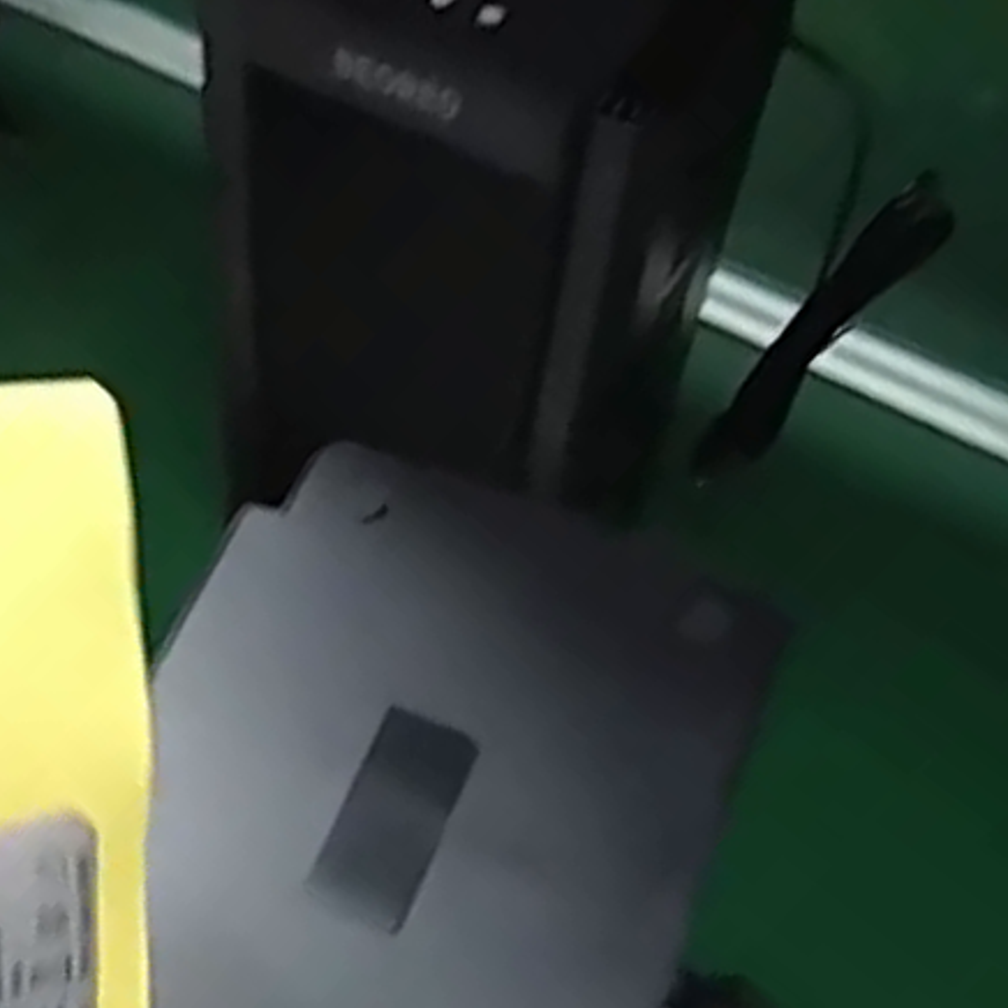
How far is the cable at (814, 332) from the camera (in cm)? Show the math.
Edges: (941, 187), (695, 475)
True span ≈ 16.3 cm
Span in the image = √((941 − 695)² + (475 − 187)²) = 379 px
Focal length ≈ 1560 px
Depth = focal length × true span / span in the image = 1560 × 16.3 / 379 = 67.1 cm
